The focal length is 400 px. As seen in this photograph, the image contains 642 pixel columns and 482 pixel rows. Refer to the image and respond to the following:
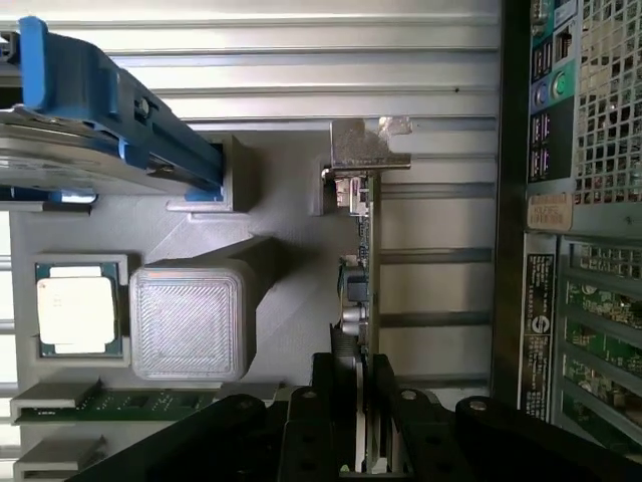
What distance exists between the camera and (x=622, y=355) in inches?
8.78

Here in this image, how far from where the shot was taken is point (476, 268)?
0.239 m

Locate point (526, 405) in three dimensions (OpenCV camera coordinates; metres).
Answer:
(0.120, 0.093, 0.228)

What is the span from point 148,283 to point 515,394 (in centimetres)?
21.9

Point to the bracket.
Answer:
[365, 147]

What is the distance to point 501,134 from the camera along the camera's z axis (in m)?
0.219

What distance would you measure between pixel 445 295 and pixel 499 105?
113 mm

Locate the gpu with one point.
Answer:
[363, 241]

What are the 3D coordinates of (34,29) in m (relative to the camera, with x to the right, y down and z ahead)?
(-0.051, -0.038, 0.070)

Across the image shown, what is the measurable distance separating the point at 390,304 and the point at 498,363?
7.0 centimetres

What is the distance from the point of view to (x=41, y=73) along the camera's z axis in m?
0.070

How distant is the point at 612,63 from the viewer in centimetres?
15.6

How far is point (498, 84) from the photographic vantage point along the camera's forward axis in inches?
9.15

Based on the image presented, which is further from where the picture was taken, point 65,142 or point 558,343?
point 558,343

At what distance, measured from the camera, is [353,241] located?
0.236 metres

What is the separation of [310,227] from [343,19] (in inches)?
4.86

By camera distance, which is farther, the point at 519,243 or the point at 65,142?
the point at 519,243

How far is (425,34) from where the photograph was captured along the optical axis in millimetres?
231

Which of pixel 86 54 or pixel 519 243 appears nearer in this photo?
pixel 86 54
